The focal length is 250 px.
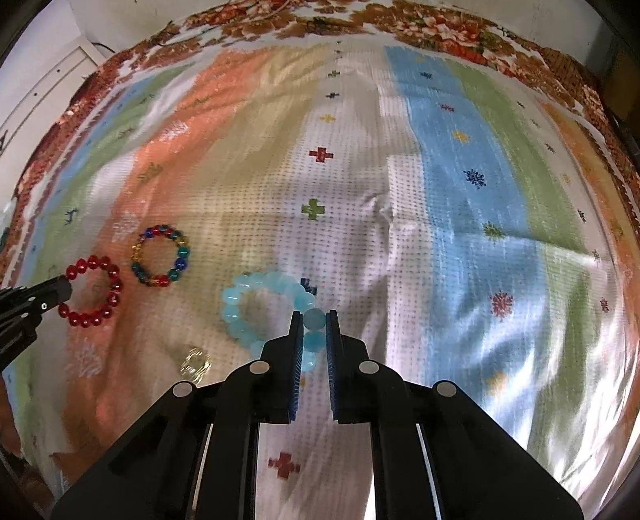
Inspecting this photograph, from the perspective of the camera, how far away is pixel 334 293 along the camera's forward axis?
0.506 feet

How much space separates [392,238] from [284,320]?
3.50 inches

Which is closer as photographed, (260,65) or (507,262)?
(507,262)

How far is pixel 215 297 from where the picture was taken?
6.23 inches

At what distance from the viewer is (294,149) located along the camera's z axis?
203 mm

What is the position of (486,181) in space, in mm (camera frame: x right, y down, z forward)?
(154, -73, 185)

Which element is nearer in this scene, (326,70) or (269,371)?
(269,371)

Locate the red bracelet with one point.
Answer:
(93, 291)

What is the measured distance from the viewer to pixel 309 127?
0.712 ft

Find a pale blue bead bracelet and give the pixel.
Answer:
(234,302)

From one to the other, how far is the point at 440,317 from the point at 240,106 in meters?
0.30

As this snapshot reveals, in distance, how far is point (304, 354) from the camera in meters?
0.12

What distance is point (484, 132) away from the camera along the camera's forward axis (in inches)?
8.55

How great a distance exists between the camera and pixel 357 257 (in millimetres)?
162

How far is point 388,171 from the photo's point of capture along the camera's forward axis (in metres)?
0.18

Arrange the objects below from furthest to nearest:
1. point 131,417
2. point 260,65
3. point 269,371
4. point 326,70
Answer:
point 260,65 → point 326,70 → point 131,417 → point 269,371

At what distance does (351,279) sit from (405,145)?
5.21 inches

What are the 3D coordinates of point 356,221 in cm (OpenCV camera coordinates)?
(2.5, -2.7, 17.0)

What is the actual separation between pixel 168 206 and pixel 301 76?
244 millimetres
